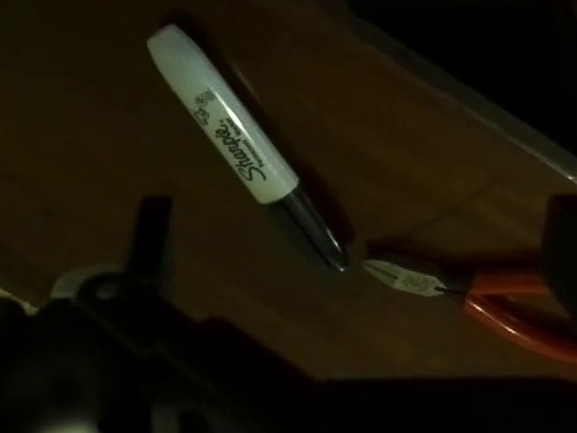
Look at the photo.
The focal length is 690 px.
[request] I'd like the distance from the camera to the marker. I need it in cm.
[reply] About 27.0 cm from the camera.
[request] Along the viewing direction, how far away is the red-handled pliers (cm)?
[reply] About 30.6 cm.
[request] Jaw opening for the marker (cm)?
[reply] Looks like 1.9 cm.
